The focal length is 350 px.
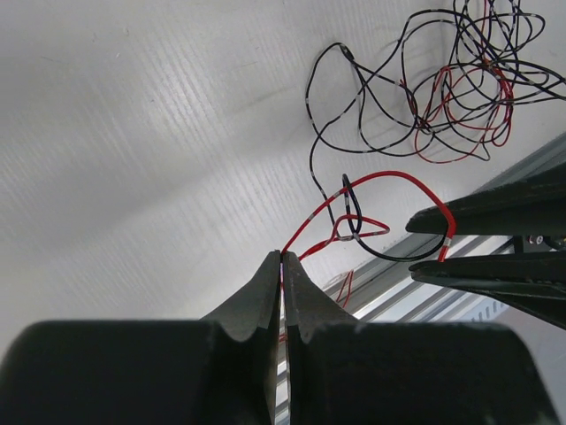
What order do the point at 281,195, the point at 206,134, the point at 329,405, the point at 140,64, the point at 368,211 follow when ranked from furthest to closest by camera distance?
the point at 368,211
the point at 281,195
the point at 206,134
the point at 140,64
the point at 329,405

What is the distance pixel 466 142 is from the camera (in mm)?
289

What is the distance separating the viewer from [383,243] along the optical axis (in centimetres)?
29.0

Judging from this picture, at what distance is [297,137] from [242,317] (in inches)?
6.80

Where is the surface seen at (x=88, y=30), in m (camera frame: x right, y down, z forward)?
(-0.092, -0.095, 0.171)

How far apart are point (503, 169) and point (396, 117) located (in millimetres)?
145

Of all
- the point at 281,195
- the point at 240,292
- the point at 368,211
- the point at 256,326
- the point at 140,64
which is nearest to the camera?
the point at 256,326

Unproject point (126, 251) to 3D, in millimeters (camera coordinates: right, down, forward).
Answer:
(-91, 19, 212)

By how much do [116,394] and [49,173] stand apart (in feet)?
0.634

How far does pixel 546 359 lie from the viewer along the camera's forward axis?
1.510 feet

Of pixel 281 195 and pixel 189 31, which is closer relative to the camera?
pixel 189 31

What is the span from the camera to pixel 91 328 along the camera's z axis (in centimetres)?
3.2

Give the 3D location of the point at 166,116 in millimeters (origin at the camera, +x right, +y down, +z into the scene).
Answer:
(-61, -59, 197)

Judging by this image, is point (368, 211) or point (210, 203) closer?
point (210, 203)

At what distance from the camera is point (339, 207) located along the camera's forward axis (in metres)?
0.261

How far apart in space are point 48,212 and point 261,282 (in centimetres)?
15.0

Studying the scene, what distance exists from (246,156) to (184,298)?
0.105 metres

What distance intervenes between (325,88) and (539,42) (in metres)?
0.213

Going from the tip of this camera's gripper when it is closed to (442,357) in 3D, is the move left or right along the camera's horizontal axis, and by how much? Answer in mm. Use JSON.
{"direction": "right", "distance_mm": 16}

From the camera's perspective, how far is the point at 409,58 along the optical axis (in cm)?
24.3

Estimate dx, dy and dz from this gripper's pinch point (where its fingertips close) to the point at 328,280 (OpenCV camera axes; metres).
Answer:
(0.045, 0.031, 0.130)

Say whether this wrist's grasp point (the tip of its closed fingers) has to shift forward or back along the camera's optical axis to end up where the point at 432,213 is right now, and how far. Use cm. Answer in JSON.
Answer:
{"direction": "back", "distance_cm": 2.3}

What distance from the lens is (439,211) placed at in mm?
124

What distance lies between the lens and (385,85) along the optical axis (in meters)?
0.242

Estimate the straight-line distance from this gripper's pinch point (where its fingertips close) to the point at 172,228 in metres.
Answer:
0.094

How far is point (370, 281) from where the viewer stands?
0.297 m

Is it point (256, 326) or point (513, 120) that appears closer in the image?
point (256, 326)
